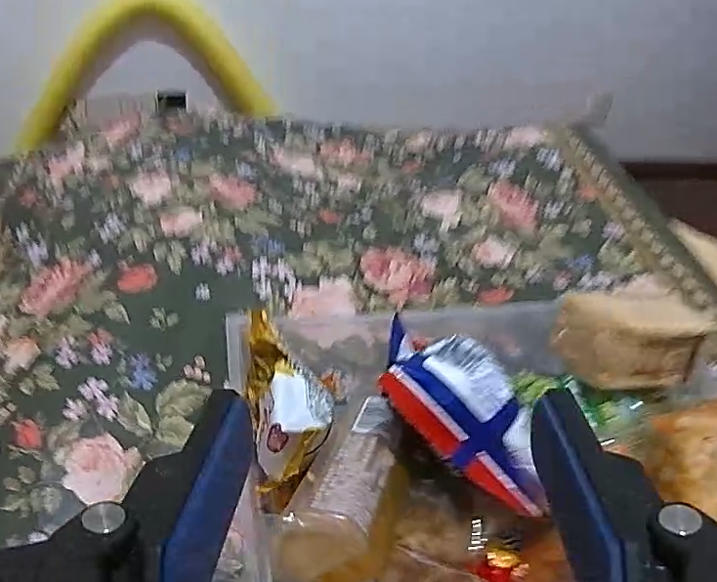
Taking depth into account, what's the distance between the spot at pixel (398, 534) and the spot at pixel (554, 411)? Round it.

Around 14 cm

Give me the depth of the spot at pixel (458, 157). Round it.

Around 63 cm

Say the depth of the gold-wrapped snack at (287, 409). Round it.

Around 24 cm

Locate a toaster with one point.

No toaster visible

